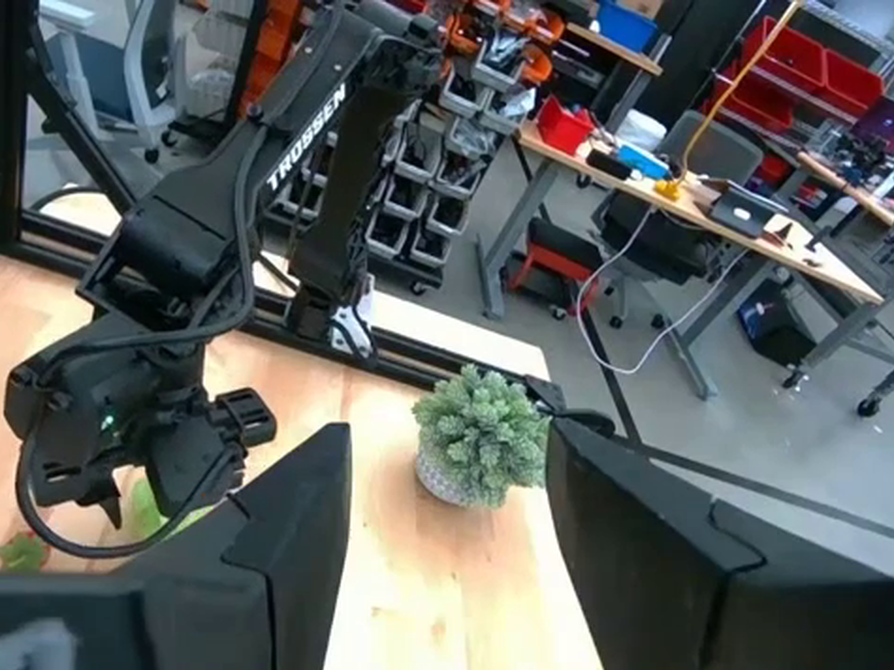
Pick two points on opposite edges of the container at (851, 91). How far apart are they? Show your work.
Actual span: about 32.8 cm
Edges: (837, 106), (858, 64)
Span in pixels = sqrt((858 - 837)^2 + (106 - 64)^2) = 47 px
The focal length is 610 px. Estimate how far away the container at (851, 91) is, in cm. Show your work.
Distance = focal length * actual span / span in pixels = 610 * 32.8 / 47 = 425.7 cm
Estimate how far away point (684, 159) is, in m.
2.648
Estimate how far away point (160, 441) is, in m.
0.404
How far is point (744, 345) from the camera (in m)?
3.690
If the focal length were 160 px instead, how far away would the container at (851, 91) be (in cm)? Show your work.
Distance = focal length * actual span / span in pixels = 160 * 32.8 / 47 = 111.7 cm
